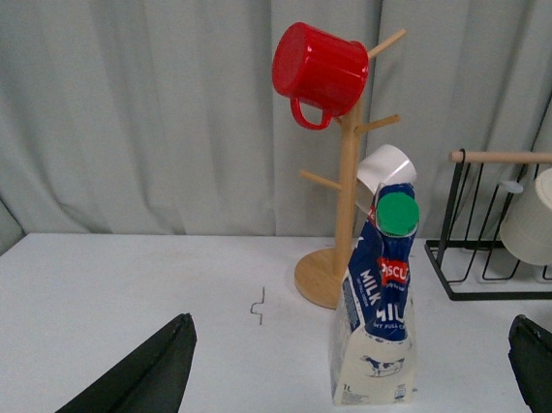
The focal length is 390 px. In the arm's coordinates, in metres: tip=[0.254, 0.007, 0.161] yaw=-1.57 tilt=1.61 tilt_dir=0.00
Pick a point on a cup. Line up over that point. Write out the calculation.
Cup: at (320, 69)
Going straight down, the gripper lands: below the picture
Error right in the picture ≈ 0.000 m
Error up in the picture ≈ 0.293 m
Picture right, in the arm's axes = (cos(yaw), sin(yaw)) = (cos(-1.57), sin(-1.57)) = (0.001, -1.000)
Picture up, in the arm's axes = (-sin(yaw), cos(yaw)) = (1.000, 0.001)
Move = error right × picture right + error up × picture up = 0.000 × (0.001, -1.000) + 0.293 × (1.000, 0.001) = (0.293, 0.000) m
New position = tip + move = (0.254, 0.007) + (0.293, 0.000) = (0.547, 0.007) m
Distance to move = √(0.293² + 0.000²) = 0.293 m
Lined up to begin with (within 0.02 m)? 0.293 ≥ 0.02, so no
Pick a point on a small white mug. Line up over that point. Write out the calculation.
Small white mug: at (388, 165)
Going straight down, the gripper lands: below the picture
Error right in the picture ≈ 0.090 m
Error up in the picture ≈ 0.367 m
Picture right, in the arm's axes = (cos(yaw), sin(yaw)) = (cos(-1.57), sin(-1.57)) = (0.001, -1.000)
Picture up, in the arm's axes = (-sin(yaw), cos(yaw)) = (1.000, 0.001)
Move = error right × picture right + error up × picture up = 0.090 × (0.001, -1.000) + 0.367 × (1.000, 0.001) = (0.367, -0.090) m
New position = tip + move = (0.254, 0.007) + (0.367, -0.090) = (0.621, -0.083) m
Distance to move = √(0.367² + (-0.090)²) = 0.378 m
Lined up to begin with (within 0.02 m)? 0.378 ≥ 0.02, so no
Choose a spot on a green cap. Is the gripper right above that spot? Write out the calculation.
Green cap: at (397, 207)
Going straight down, the gripper lands: below the picture
Error right in the picture ≈ 0.051 m
Error up in the picture ≈ 0.155 m
Picture right, in the arm's axes = (cos(yaw), sin(yaw)) = (cos(-1.57), sin(-1.57)) = (0.001, -1.000)
Picture up, in the arm's axes = (-sin(yaw), cos(yaw)) = (1.000, 0.001)
Move = error right × picture right + error up × picture up = 0.051 × (0.001, -1.000) + 0.155 × (1.000, 0.001) = (0.155, -0.051) m
New position = tip + move = (0.254, 0.007) + (0.155, -0.051) = (0.409, -0.044) m
Distance to move = √(0.155² + (-0.051)²) = 0.163 m
Lined up (within 0.02 m)? 0.163 ≥ 0.02, so no
